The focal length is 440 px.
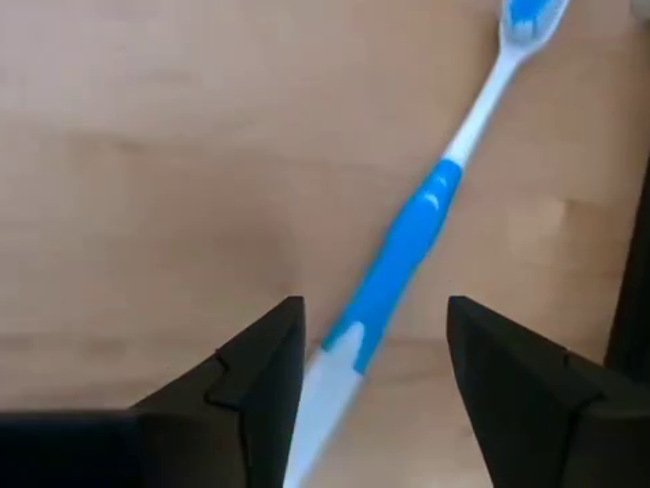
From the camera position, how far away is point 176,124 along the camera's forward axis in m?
0.101

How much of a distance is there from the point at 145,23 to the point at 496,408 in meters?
0.106

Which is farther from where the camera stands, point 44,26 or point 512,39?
point 512,39

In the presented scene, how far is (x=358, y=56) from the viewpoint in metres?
0.110

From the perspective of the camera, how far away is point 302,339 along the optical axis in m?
0.093

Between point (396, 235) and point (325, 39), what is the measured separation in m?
0.052

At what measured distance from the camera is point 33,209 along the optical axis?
0.096 m

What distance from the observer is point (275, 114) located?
0.107m

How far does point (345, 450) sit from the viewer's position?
0.131 metres

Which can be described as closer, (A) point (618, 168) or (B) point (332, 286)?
(B) point (332, 286)

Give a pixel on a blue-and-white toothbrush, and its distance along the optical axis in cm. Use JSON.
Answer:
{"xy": [410, 244], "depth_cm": 11.8}

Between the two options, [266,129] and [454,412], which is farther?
[454,412]

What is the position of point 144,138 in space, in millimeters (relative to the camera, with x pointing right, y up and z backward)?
(-41, 24, -100)

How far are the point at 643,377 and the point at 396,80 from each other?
129 millimetres

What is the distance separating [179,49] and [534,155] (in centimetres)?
10.3

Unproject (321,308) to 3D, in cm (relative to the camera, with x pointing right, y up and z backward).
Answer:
(-0.1, -1.7, -12.0)

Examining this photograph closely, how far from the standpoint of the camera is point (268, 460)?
72mm

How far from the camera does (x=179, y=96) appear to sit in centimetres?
10.0
